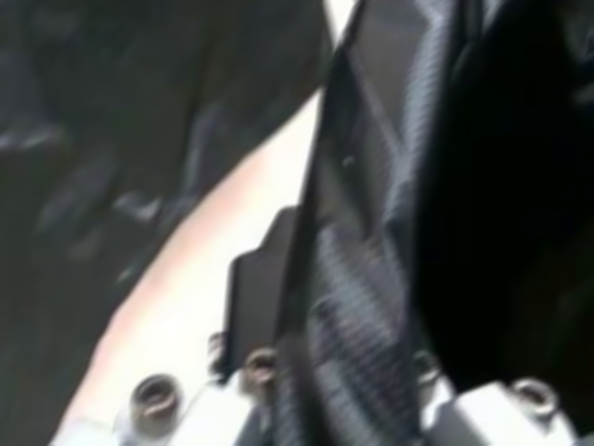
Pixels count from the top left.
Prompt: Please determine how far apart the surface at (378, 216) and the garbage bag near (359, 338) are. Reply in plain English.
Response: 16 mm

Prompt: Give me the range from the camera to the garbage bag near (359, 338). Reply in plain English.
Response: 84 mm or so.

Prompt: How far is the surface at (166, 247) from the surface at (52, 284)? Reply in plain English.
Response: Approximately 100 mm.

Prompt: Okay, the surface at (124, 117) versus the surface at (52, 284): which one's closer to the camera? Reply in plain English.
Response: Should be the surface at (52, 284).

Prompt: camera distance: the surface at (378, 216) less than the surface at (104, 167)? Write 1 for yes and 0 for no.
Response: 1

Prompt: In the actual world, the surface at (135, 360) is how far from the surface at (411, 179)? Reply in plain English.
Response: It comes to 291 mm.

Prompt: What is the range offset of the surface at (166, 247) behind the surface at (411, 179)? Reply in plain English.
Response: Just about 263 mm.

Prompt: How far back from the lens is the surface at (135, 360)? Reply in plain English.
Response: It's roughly 341 mm from the lens.

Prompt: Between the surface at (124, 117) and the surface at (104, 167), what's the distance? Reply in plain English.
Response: Close to 25 mm.

